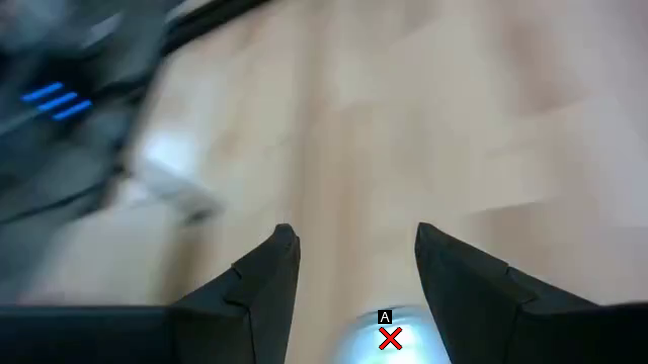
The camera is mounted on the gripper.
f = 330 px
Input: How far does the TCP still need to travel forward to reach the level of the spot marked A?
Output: 8.2 cm
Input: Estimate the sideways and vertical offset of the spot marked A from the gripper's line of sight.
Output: Right: 3.4 cm / down: 12.4 cm
